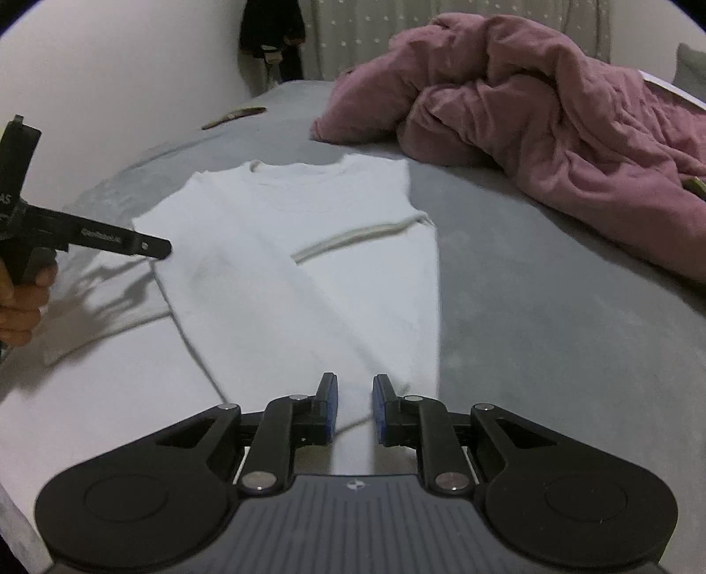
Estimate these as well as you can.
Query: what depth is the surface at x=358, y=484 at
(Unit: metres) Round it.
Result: 0.05 m.
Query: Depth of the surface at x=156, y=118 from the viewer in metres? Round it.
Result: 1.27 m.
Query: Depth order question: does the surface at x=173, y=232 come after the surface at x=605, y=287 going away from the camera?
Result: Yes.
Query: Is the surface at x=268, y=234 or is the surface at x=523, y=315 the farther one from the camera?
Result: The surface at x=268, y=234.
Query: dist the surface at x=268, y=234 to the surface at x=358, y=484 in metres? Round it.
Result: 0.25 m.
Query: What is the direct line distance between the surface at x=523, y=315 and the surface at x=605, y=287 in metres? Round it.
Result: 0.10 m.
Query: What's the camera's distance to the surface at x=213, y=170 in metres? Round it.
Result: 0.45 m.
